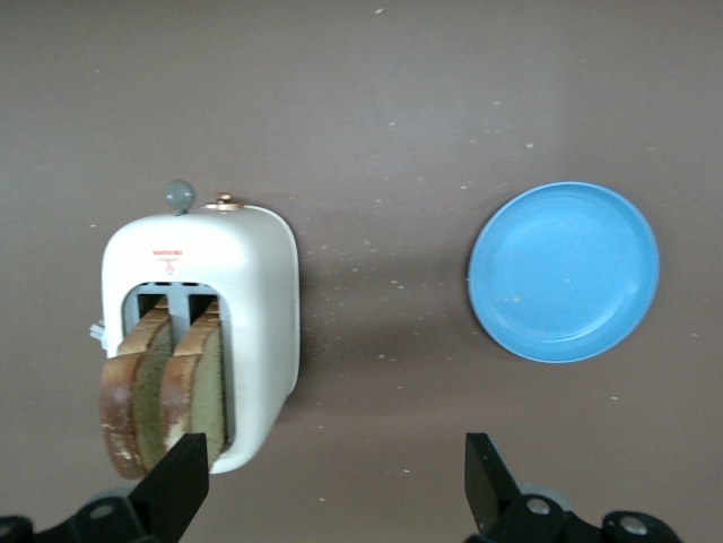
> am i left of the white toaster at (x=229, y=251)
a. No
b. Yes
a.
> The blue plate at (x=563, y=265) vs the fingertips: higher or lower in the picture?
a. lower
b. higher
b.
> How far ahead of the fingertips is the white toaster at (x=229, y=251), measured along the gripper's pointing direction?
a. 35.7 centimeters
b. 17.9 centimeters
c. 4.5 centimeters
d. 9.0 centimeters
b.
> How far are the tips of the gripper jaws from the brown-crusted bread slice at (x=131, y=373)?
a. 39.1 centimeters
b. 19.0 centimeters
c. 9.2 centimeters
b.
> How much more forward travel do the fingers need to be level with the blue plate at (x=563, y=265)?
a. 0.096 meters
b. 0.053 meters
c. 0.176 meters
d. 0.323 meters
d.
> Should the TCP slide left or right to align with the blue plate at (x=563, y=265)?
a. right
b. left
a.
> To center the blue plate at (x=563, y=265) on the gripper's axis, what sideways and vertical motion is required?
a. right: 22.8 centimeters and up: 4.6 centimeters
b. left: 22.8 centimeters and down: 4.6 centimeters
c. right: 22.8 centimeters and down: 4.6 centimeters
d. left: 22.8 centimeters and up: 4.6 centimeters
a.
